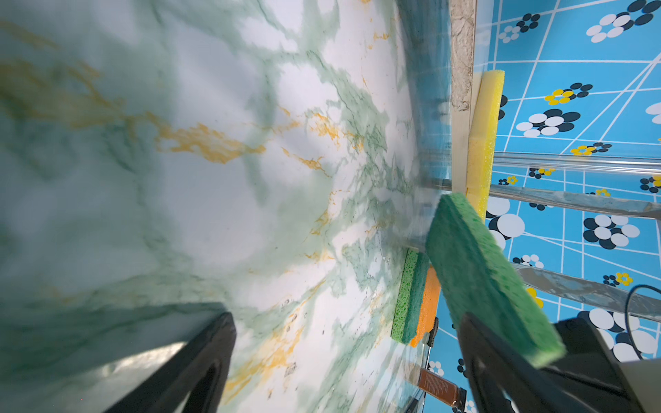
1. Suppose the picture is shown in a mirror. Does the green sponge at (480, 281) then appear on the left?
yes
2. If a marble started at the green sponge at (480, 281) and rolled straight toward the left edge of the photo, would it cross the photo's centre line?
yes
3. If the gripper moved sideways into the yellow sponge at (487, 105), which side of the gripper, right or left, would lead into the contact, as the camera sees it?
right
